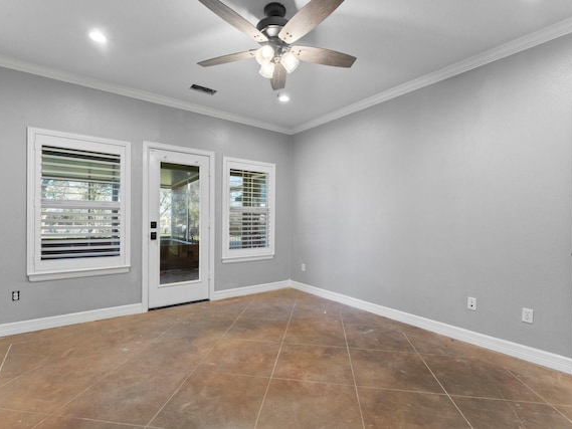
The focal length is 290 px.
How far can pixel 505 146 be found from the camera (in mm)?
2815

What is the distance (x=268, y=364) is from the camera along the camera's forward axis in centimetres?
250

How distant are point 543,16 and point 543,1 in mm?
206

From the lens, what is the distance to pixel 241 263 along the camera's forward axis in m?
4.69

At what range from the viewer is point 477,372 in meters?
2.42

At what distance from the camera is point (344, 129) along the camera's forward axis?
4365mm

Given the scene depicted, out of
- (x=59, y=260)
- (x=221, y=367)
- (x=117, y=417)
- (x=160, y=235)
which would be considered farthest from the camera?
(x=160, y=235)

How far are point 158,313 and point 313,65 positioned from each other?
351cm

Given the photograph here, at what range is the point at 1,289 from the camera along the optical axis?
2943mm

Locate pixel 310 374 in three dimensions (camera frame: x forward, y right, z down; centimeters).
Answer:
(234, 19, 128)

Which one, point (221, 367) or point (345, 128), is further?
point (345, 128)

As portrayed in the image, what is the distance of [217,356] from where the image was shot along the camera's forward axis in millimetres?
2628

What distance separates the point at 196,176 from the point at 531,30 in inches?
156

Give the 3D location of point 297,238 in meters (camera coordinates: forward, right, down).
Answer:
(5.16, 0.19, 0.43)

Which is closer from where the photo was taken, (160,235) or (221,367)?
(221,367)

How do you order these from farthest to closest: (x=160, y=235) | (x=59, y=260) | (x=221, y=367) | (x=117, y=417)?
1. (x=160, y=235)
2. (x=59, y=260)
3. (x=221, y=367)
4. (x=117, y=417)

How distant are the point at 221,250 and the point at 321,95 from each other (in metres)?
2.65

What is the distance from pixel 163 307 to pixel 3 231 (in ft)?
6.35

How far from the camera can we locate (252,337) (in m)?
3.07

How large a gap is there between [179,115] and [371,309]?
3.77m

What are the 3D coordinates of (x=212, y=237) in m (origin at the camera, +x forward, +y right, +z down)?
(4.38, -1.11, 0.35)

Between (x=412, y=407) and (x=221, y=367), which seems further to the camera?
(x=221, y=367)

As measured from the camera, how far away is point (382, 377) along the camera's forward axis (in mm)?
2318
